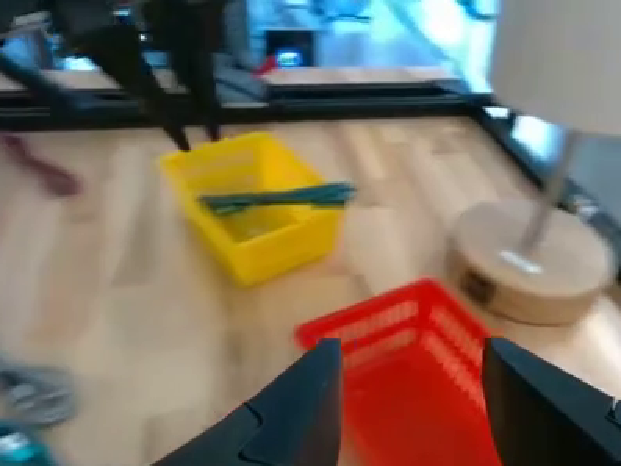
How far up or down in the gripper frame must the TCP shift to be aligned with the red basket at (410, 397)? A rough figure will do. 6 inches down.
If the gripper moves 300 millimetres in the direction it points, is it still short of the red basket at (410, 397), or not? No.
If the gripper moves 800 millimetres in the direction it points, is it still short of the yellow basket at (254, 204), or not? No.
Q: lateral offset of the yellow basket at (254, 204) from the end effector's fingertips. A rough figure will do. 5 inches left.
